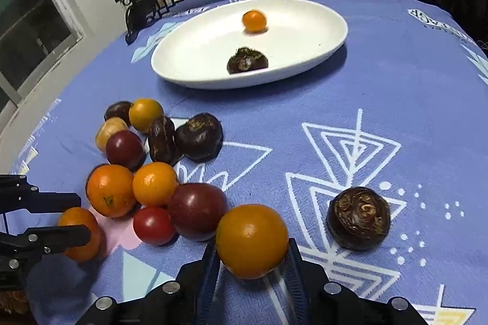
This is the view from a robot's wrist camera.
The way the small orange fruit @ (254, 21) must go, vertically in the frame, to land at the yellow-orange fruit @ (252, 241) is down.
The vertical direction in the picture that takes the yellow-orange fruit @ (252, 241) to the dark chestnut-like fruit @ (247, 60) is up.
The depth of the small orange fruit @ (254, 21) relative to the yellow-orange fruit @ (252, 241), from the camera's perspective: farther.
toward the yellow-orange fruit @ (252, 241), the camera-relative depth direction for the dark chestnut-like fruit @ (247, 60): closer
